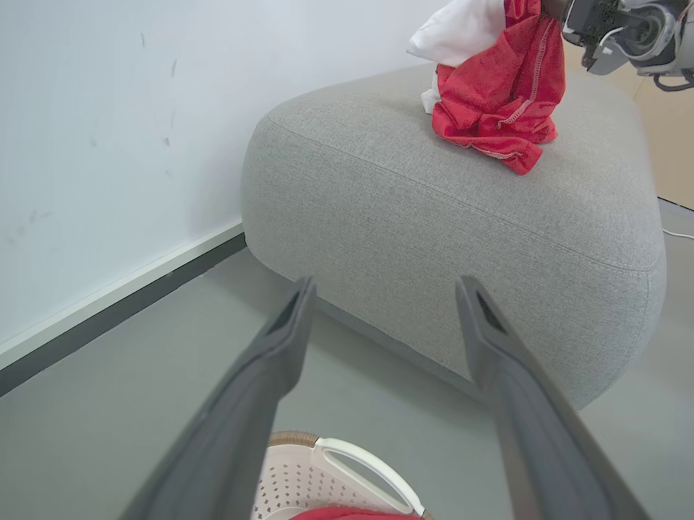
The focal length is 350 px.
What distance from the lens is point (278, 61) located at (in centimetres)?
60.4

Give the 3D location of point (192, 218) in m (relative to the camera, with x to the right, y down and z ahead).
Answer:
(-0.248, -0.067, 0.597)

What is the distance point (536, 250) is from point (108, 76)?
1.660ft

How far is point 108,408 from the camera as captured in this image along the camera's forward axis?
463 millimetres

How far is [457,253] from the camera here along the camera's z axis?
36.5 cm

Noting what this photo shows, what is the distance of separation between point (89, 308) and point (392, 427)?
447 mm

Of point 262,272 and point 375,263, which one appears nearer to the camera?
point 375,263

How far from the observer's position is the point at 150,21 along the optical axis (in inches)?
16.87

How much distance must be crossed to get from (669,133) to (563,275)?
3.983 feet

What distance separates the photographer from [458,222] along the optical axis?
14.27 inches

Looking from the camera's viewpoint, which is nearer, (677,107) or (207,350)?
(207,350)

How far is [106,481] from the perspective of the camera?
1.312 feet

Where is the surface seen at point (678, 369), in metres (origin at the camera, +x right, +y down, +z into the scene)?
(0.612, 0.202, 0.559)

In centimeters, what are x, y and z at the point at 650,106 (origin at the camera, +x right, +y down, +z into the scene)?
(101.0, -51.8, 105.0)

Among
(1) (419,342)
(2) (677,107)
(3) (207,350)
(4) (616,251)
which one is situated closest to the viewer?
(4) (616,251)

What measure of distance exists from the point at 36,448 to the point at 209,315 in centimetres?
25.9

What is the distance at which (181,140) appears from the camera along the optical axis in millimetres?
523

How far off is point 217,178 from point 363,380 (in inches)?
15.90

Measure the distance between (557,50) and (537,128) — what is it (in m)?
0.079

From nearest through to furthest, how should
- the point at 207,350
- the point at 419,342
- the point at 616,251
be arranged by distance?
the point at 616,251 < the point at 419,342 < the point at 207,350

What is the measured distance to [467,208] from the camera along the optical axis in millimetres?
360

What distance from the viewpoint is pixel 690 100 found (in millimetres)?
974

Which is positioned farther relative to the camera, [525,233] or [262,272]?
[262,272]
